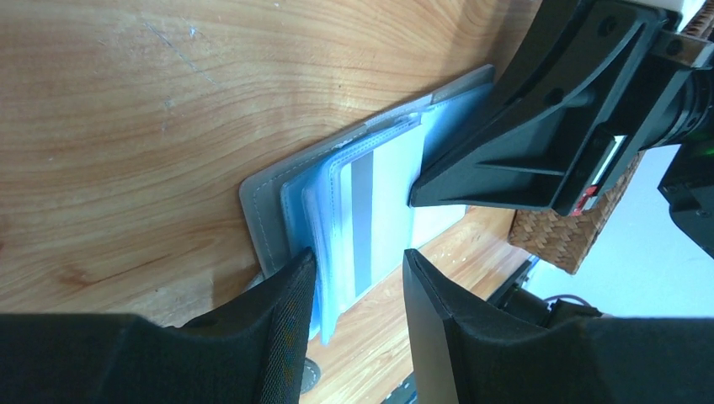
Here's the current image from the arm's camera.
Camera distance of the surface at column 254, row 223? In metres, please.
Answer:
0.127 m, roughly.
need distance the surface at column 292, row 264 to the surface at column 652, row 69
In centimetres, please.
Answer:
I get 17.9 cm.
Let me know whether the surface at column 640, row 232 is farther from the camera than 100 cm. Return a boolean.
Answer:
false
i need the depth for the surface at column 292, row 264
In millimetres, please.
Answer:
It's roughly 118 mm from the lens.
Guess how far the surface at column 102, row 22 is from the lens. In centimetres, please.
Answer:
Looks like 7.4 cm.
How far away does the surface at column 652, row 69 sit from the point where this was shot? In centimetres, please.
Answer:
Looks like 16.2 cm.
